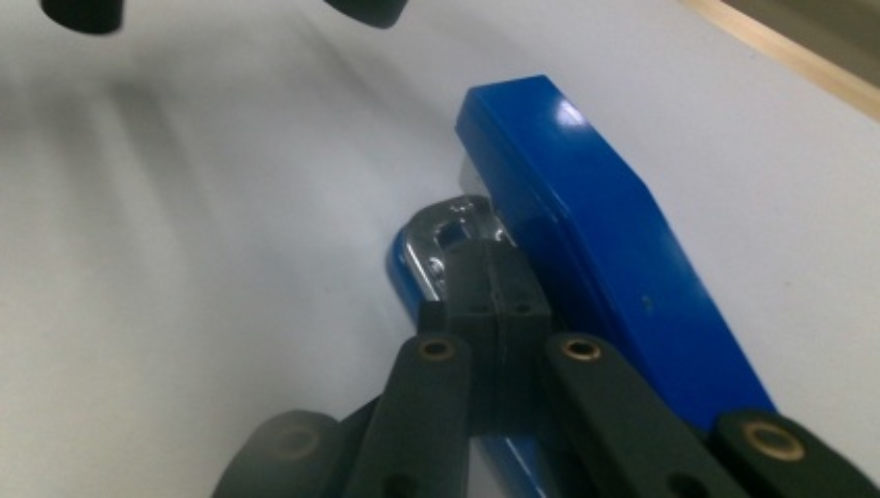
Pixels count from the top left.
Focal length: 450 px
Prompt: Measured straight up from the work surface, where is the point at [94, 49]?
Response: About 0 millimeters.

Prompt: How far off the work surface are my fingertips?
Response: About 24 millimeters.

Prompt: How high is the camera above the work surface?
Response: About 115 millimeters.

